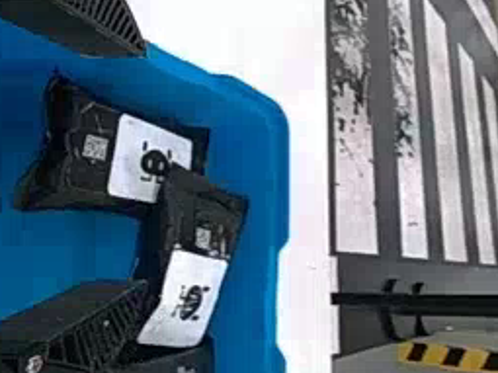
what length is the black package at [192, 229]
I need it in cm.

11.8 centimeters

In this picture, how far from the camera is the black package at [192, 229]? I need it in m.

0.298 meters

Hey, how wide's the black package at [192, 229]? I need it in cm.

6.3 centimeters

